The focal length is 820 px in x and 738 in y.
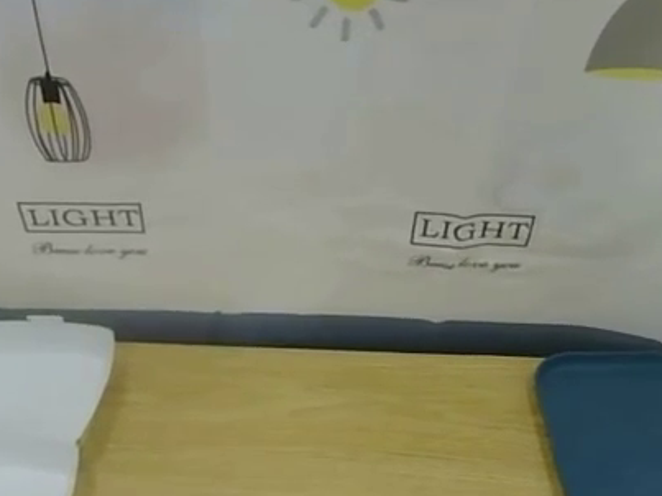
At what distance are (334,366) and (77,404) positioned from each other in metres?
0.204

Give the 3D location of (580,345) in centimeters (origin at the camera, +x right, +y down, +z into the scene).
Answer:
(20.4, 8.9, 67.9)

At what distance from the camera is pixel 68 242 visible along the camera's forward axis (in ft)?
2.077

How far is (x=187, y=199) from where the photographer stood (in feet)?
2.013

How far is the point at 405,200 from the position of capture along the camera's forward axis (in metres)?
0.613

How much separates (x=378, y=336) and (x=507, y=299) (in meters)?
0.110

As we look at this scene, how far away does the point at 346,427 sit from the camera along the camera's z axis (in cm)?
60.9

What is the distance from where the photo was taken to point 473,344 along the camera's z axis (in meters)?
0.681

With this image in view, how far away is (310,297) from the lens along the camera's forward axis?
26.68 inches

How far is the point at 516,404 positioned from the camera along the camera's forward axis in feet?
2.068

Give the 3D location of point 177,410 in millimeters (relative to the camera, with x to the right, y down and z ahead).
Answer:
(-117, 138, 614)

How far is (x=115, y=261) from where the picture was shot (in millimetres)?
648

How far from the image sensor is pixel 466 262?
0.649 m

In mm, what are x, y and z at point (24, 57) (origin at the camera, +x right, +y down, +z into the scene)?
(-194, -134, 529)
